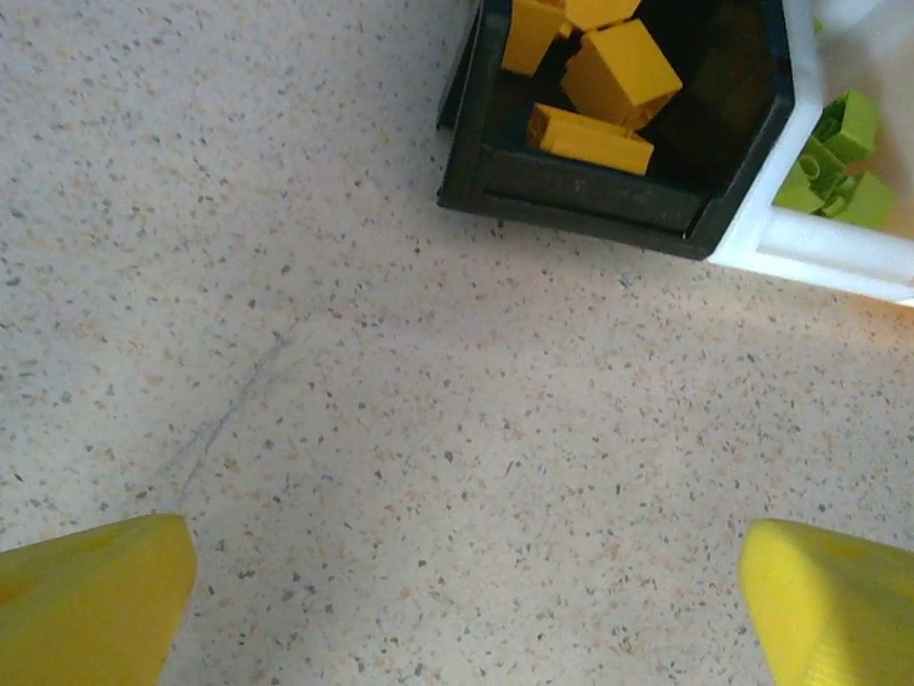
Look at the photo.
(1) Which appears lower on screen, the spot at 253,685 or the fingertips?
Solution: the spot at 253,685
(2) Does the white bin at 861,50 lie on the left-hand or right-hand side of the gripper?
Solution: right
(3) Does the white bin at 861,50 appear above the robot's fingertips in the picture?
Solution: yes
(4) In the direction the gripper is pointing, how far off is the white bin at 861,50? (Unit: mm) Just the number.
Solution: 283
